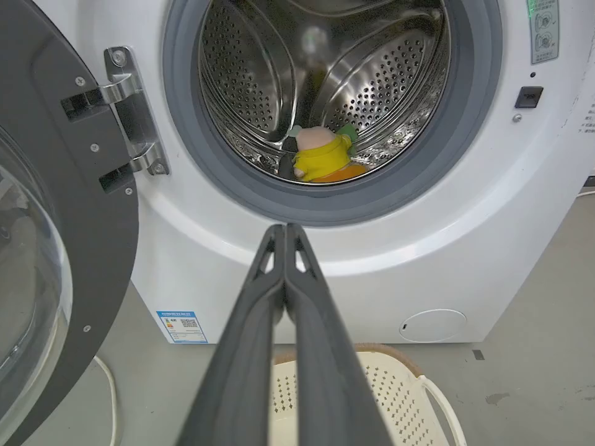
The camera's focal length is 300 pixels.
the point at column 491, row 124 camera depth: 34 centimeters.
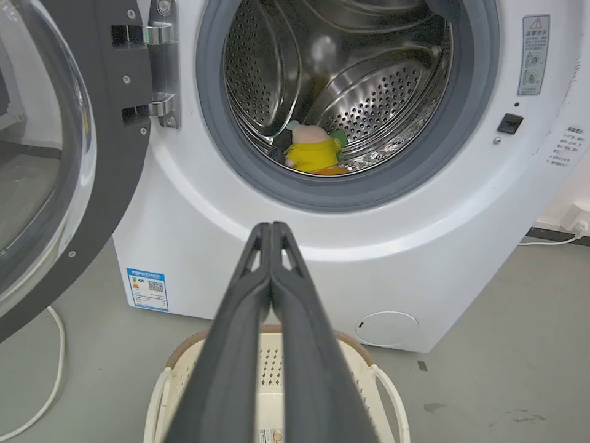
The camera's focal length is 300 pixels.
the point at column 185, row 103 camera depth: 38 centimeters.
